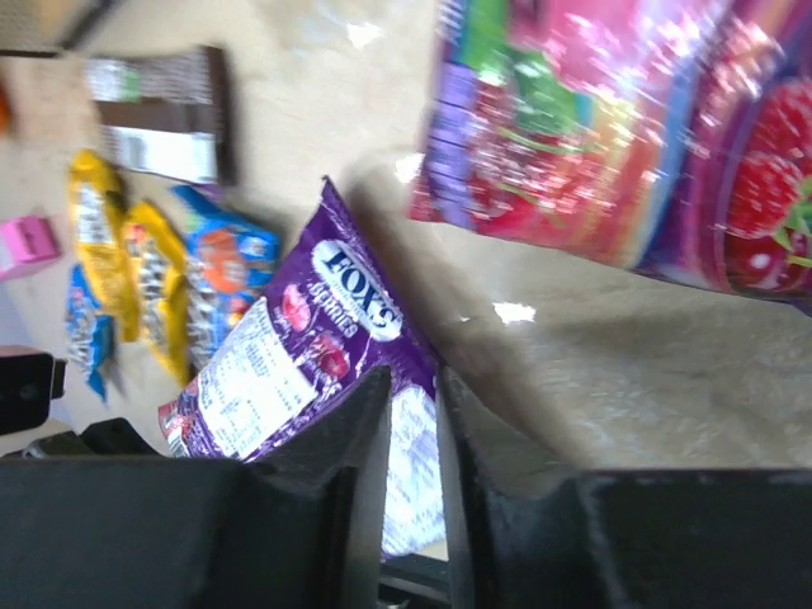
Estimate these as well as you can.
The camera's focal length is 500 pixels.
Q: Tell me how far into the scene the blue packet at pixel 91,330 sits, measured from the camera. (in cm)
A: 41.4
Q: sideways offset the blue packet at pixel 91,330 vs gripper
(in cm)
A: left 27.1
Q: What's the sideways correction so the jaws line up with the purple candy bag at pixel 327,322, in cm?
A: left 3.1
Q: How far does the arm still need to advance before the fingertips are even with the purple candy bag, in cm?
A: 3.1
